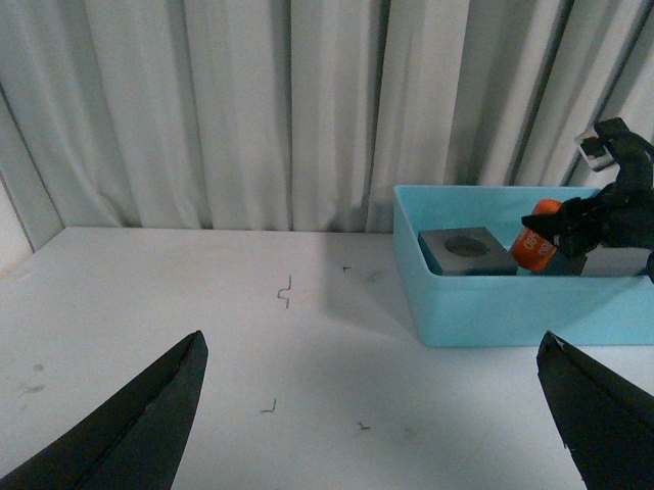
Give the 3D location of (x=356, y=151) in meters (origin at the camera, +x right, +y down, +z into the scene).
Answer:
(0.043, -0.147, 0.600)

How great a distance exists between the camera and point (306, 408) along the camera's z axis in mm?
393

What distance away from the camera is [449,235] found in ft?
1.679

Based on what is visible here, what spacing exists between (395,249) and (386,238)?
6.6 cm

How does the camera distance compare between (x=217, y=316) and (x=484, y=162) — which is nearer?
(x=217, y=316)

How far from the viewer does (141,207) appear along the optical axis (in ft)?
2.128

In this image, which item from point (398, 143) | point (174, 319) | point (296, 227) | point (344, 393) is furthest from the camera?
point (296, 227)

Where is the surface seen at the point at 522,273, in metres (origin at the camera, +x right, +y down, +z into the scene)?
(0.242, 0.027, 0.502)

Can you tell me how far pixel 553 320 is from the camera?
43.6 centimetres

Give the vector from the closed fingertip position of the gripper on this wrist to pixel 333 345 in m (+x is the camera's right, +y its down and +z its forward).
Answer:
(-0.001, 0.086, 0.365)

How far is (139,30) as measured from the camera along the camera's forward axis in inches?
20.01

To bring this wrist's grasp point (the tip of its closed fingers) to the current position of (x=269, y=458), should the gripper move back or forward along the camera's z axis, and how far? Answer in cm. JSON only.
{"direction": "forward", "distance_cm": 24.7}

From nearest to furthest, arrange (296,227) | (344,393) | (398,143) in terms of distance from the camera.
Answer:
(344,393) → (398,143) → (296,227)

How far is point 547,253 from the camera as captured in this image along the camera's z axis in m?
0.469

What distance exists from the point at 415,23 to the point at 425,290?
12.86 inches

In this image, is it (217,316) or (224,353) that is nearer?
(224,353)

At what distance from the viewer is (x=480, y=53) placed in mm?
542

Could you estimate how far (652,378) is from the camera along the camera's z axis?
0.429 metres

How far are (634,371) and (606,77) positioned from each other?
0.378 metres

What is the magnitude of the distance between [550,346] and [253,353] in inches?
15.51

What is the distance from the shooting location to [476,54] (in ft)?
1.779

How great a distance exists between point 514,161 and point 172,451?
648 millimetres

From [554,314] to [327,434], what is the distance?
0.268 meters

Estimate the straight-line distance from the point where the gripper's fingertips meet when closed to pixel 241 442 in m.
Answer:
0.311

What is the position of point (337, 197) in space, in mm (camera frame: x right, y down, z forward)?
(18, -86, 650)

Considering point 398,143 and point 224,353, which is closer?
point 224,353

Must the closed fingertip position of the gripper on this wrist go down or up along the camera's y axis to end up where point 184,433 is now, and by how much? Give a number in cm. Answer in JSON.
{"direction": "down", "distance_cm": 1.9}
